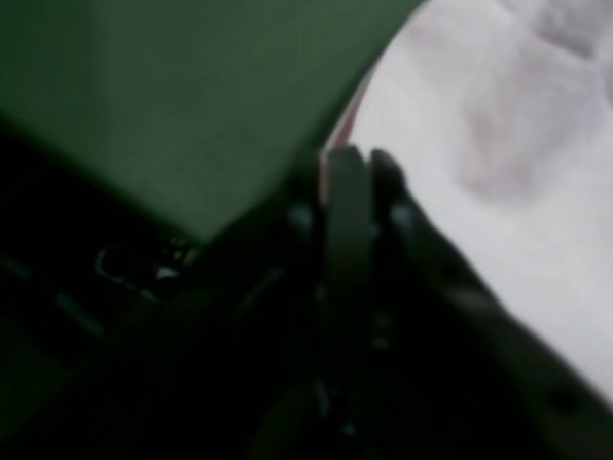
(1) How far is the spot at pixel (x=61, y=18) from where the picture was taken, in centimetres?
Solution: 17.0 centimetres.
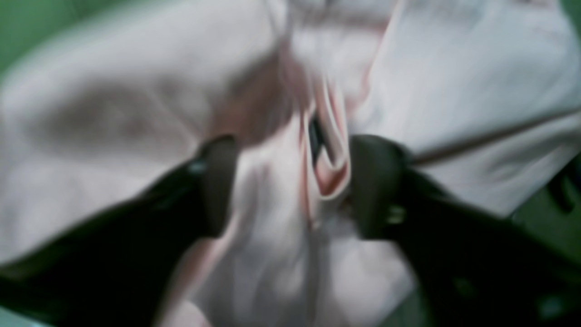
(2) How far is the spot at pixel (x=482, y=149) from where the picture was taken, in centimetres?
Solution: 14.4 centimetres.
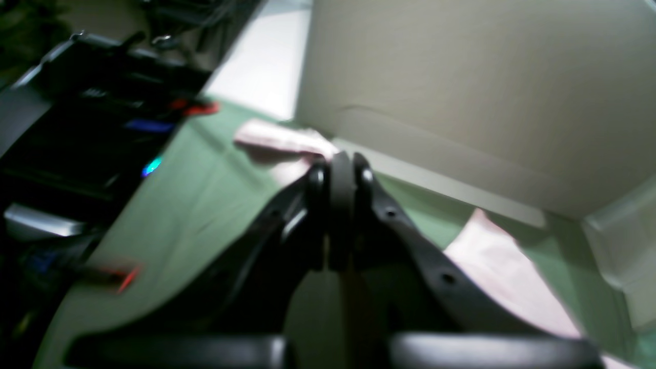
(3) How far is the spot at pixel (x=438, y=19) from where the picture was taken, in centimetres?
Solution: 43.0 centimetres.
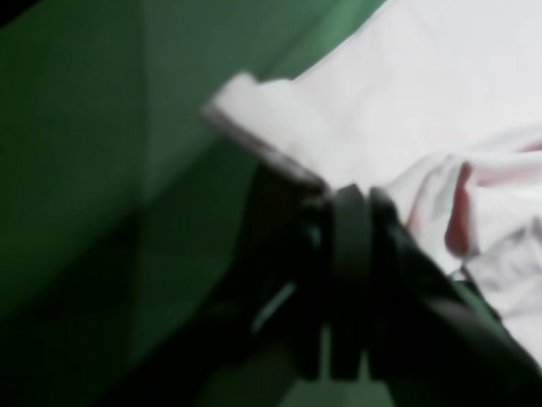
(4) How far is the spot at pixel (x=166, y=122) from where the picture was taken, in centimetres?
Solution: 25.7 centimetres.
